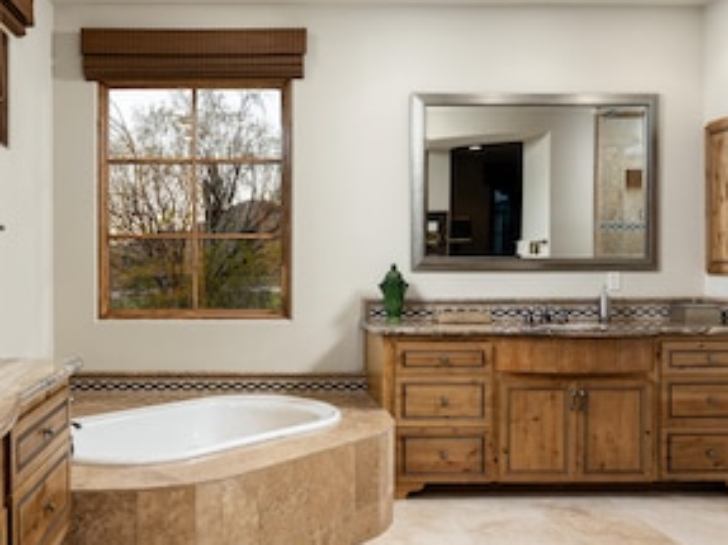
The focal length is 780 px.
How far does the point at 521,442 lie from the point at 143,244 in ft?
7.59

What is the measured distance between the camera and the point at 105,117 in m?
4.32

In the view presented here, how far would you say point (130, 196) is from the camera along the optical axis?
4.39 metres

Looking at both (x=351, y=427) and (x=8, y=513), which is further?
(x=351, y=427)

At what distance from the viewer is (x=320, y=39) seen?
4.48 m

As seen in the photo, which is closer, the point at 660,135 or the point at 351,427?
the point at 351,427

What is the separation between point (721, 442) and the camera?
4357mm

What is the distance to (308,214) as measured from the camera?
447 cm

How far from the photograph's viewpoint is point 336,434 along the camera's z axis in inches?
133

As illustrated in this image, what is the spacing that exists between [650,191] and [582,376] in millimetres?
1310

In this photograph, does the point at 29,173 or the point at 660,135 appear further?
the point at 660,135

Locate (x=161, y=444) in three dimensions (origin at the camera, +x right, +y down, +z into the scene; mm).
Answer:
(-1031, 866, 3830)

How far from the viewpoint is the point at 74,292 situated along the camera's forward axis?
4269 millimetres

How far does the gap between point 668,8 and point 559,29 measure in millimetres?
648

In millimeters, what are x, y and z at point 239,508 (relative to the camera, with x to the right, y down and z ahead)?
(-450, 832, 2736)

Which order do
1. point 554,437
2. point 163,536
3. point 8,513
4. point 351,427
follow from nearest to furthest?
1. point 8,513
2. point 163,536
3. point 351,427
4. point 554,437

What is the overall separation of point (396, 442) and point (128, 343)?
158cm

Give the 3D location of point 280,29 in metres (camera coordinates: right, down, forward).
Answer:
(-0.49, -1.38, 4.39)

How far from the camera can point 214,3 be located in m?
4.34

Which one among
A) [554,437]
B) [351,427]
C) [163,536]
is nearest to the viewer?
[163,536]

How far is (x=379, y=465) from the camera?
3474mm

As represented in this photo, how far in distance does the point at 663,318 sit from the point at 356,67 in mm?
2280

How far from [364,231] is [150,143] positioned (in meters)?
1.34
